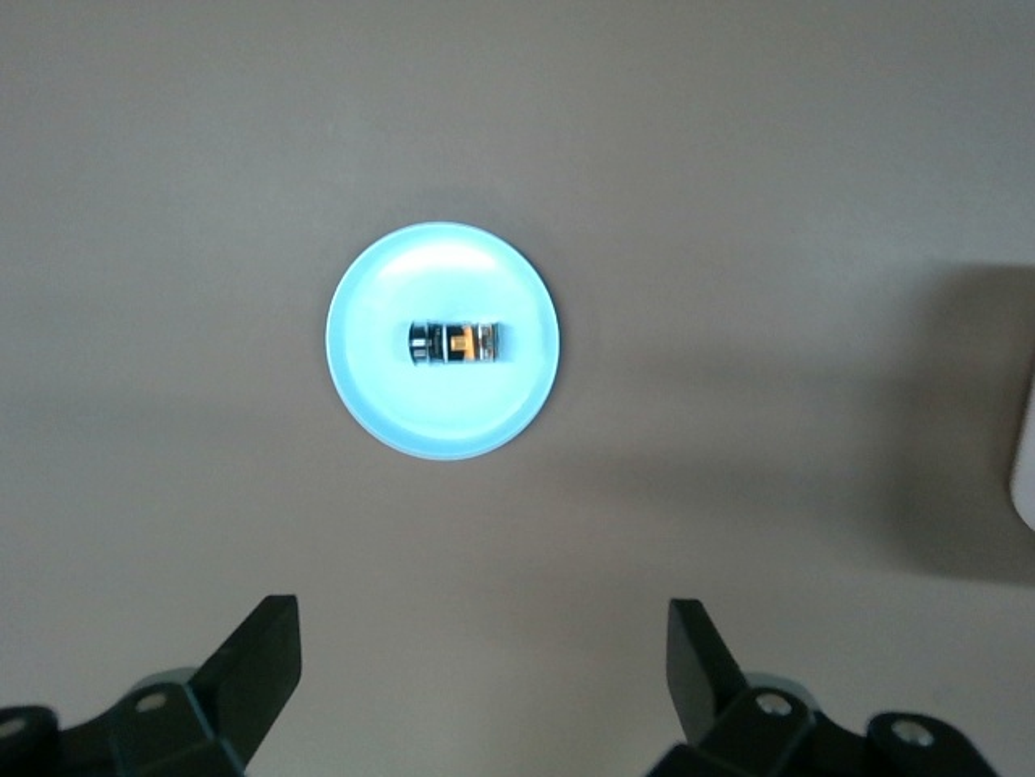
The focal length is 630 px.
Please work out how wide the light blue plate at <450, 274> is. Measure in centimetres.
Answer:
About 18.5 centimetres across.
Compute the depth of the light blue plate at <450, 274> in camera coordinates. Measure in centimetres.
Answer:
Close to 49.9 centimetres.
